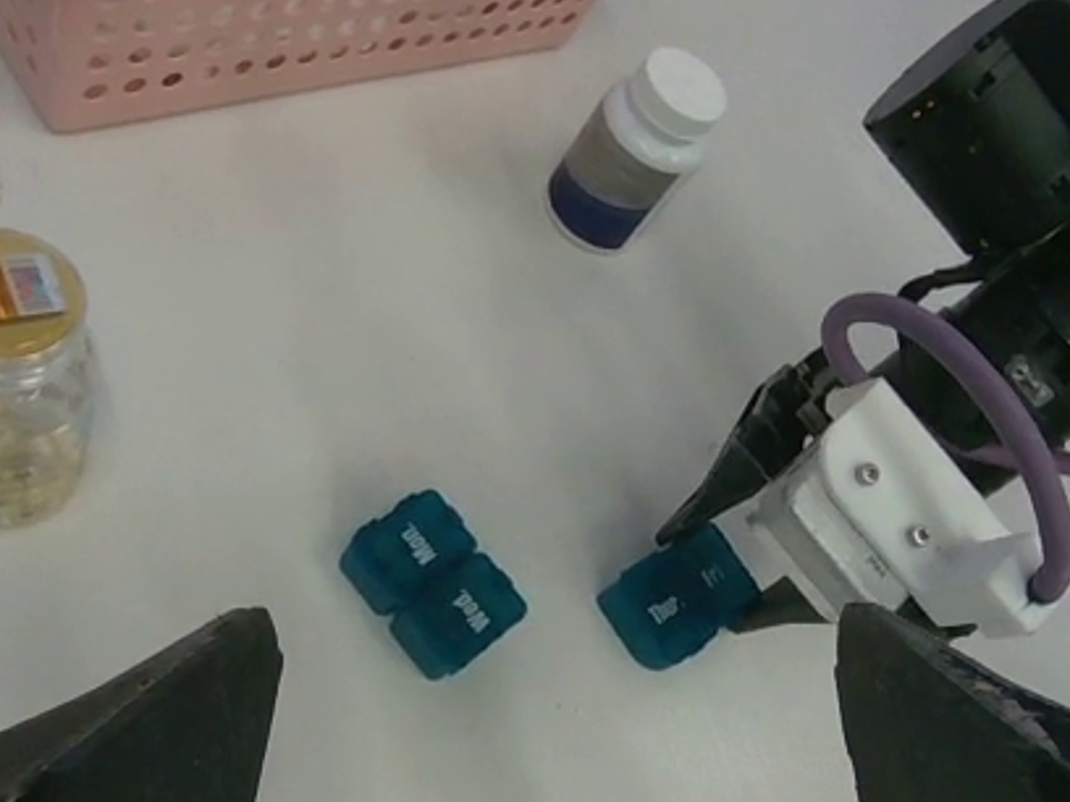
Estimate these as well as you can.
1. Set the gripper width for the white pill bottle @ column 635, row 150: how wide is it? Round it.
5 cm
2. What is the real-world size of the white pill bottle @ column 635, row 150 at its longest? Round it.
9 cm
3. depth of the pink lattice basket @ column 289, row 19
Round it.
39 cm
